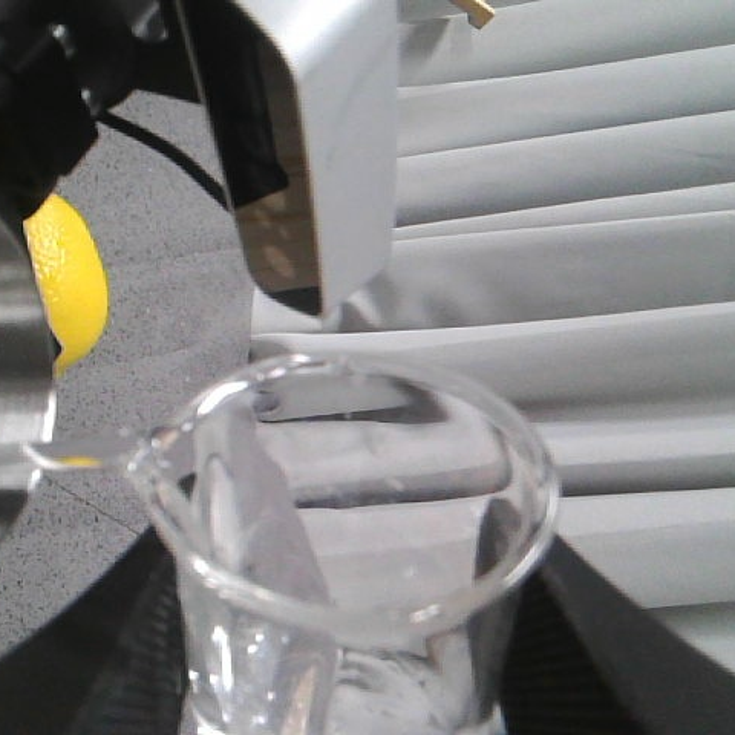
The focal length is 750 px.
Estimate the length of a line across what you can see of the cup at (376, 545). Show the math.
True size ≈ 4.9 cm
Opposite edges: (169, 545), (547, 545)
Size in pixels = 547 - 169 = 378 px
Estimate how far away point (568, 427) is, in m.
0.66
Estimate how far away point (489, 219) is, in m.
0.75
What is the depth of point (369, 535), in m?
0.13
